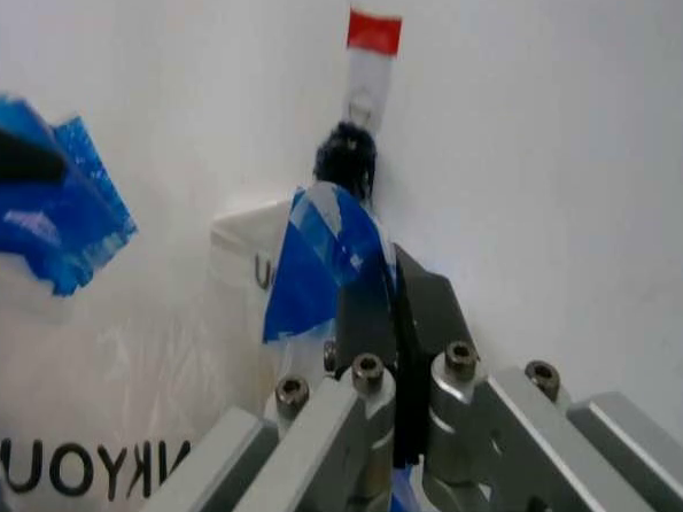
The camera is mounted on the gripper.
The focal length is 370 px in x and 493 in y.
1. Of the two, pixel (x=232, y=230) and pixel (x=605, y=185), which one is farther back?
pixel (x=232, y=230)
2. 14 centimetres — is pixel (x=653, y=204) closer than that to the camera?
nope
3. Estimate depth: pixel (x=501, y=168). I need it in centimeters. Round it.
about 36 centimetres
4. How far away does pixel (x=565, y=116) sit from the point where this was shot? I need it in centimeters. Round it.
about 33 centimetres
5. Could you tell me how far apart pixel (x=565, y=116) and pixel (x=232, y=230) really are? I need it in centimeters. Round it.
about 36 centimetres
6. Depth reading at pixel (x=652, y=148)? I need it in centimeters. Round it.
about 31 centimetres
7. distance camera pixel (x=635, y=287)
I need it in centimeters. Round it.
about 33 centimetres
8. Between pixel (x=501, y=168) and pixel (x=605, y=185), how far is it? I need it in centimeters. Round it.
about 9 centimetres
